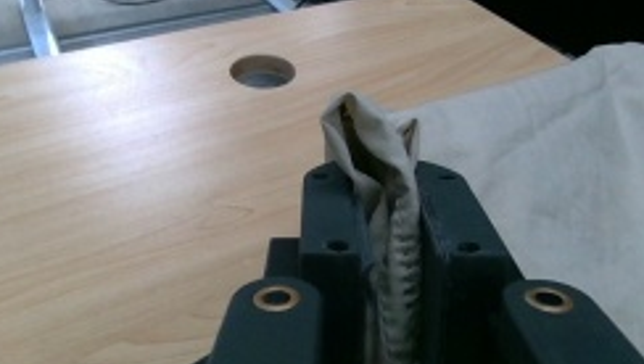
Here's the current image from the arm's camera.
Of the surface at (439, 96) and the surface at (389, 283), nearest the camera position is the surface at (389, 283).
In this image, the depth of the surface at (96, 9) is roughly 1.850 m.
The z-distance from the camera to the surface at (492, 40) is 0.500 m.
